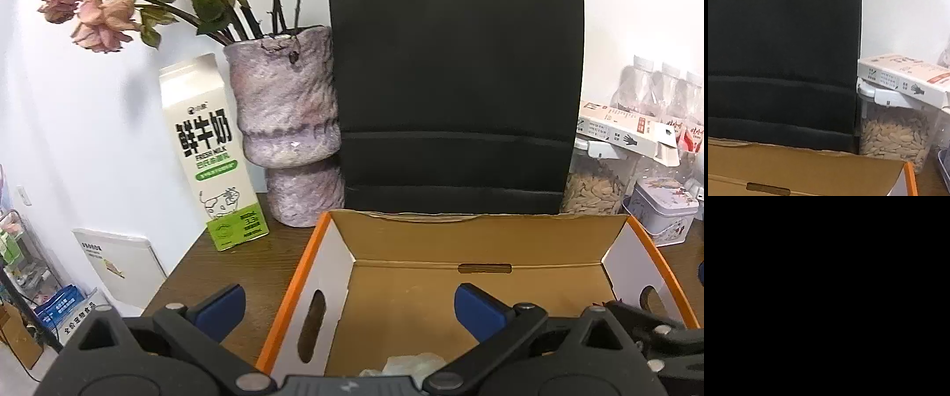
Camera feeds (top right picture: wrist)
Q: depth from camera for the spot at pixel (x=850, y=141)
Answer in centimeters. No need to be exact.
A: Approx. 36 centimeters.
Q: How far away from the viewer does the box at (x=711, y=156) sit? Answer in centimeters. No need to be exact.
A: Approx. 33 centimeters.
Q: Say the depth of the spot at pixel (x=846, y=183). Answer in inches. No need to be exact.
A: Approx. 12 inches.
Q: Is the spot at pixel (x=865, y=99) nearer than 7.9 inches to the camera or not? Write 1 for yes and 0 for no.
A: 0
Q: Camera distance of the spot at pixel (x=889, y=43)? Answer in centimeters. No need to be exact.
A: Approx. 42 centimeters.
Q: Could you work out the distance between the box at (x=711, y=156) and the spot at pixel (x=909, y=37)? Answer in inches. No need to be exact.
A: Approx. 13 inches.
